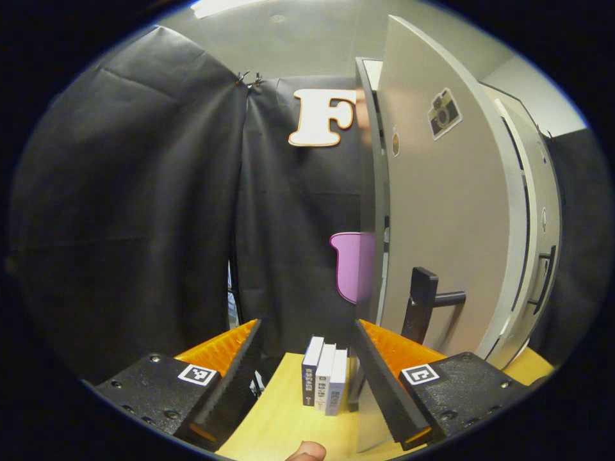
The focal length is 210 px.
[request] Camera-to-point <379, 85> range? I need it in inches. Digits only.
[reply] 10.7
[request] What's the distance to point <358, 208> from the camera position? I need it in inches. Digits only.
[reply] 24.4
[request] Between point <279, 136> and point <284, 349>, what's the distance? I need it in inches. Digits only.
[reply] 36.9
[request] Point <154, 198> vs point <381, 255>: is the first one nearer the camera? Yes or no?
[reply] no
